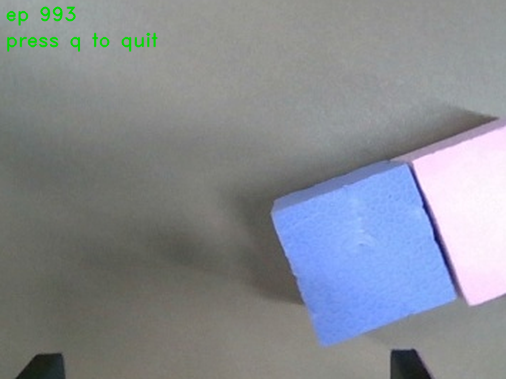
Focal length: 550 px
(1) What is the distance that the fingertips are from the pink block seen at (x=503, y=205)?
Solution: The pink block seen at (x=503, y=205) is 12.1 centimeters away.
